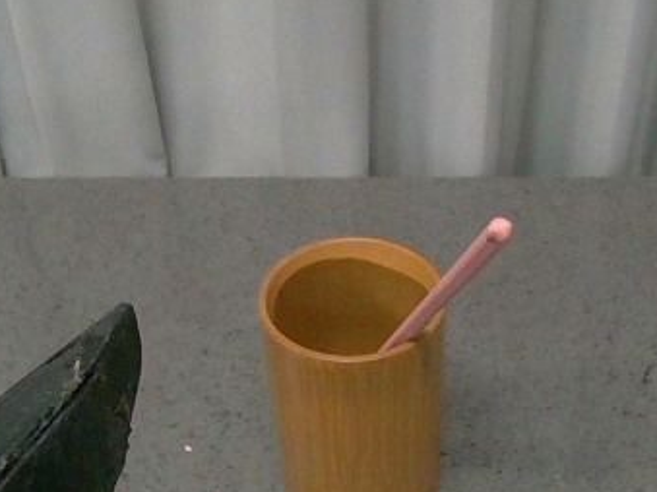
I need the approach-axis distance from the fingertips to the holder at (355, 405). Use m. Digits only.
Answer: 0.149
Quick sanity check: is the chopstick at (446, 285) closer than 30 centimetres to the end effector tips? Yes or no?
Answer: Yes
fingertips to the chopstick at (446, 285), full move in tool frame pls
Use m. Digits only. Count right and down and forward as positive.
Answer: 0.016, 0.109, 0.139
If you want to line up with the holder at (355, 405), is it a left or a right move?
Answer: left
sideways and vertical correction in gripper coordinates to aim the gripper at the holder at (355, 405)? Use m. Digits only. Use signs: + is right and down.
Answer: -0.018, 0.183
